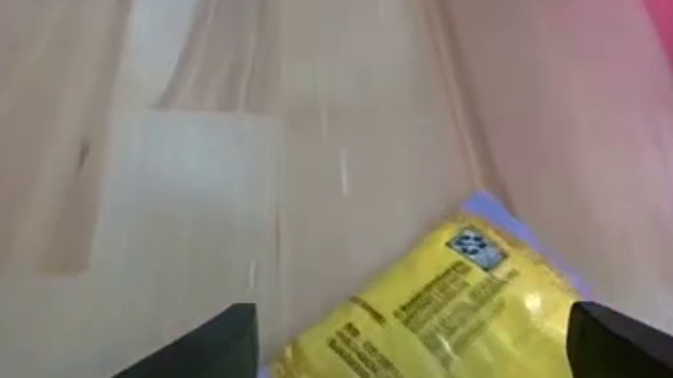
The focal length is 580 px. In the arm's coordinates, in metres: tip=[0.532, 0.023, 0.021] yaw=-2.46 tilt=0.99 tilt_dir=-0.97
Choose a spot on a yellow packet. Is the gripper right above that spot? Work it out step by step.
Yellow packet: at (431, 362)
Where the gripper would land: (416, 365)
Error right in the image ≈ 0.003 m
Error up in the image ≈ 0.000 m
Image right, in the arm's axes = (cos(yaw), sin(yaw)) = (cos(-2.46), sin(-2.46)) = (-0.777, -0.630)
Image up, in the arm's axes = (-sin(yaw), cos(yaw)) = (0.630, -0.777)
Move = error right × image right + error up × image up = 0.003 × (-0.777, -0.630) + 0.000 × (0.630, -0.777) = (-0.002, -0.002) m
Target = tip + move = (0.532, 0.023) + (-0.002, -0.002) = (0.530, 0.021) m
Distance to move = √((-0.002)² + (-0.002)²) = 0.003 m
Lined up (within 0.02 m)? 0.003 < 0.02, so yes
